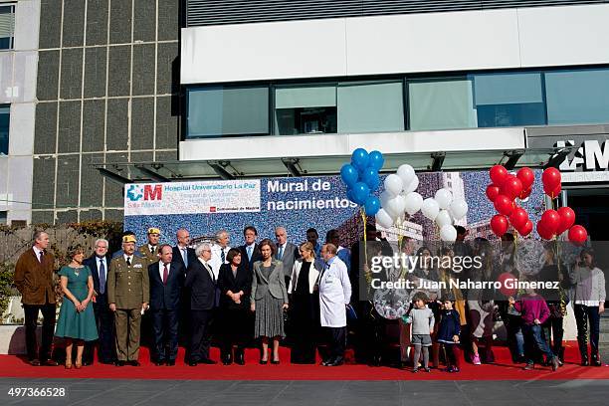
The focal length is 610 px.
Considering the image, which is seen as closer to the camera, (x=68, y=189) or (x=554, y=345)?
(x=554, y=345)

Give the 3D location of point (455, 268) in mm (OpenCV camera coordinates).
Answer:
(2283, 987, 9227)

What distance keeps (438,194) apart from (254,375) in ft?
13.8

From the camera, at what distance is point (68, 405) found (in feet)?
21.2

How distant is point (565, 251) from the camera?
9.76 meters

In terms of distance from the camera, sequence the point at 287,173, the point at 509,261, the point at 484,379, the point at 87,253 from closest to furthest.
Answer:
1. the point at 484,379
2. the point at 509,261
3. the point at 287,173
4. the point at 87,253

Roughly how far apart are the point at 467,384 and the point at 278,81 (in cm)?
1038

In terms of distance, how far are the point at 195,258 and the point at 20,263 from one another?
8.83 ft

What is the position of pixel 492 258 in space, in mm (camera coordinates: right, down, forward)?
(2895, 852, 9406)

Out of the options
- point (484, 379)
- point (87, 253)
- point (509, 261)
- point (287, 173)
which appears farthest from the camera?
point (87, 253)

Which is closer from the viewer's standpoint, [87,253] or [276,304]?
[276,304]

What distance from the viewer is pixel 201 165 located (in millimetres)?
11531

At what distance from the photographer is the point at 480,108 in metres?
15.3

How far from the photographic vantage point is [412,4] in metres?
15.8

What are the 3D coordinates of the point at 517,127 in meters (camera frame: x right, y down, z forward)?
(5.26, -1.85, 15.01)

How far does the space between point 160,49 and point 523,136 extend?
9.81 m

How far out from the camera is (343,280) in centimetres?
919

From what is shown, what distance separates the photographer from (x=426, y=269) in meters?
9.07

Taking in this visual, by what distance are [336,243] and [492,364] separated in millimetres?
3106

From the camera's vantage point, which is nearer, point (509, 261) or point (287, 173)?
point (509, 261)

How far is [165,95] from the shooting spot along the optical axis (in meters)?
16.4

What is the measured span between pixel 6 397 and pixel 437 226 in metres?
6.72

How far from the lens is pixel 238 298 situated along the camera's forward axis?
9.41 metres
